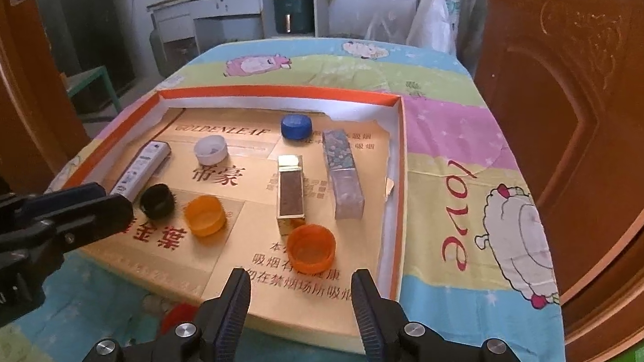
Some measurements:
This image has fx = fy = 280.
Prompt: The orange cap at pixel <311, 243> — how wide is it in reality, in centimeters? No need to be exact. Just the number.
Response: 3

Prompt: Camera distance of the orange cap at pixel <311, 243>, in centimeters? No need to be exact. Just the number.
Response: 17

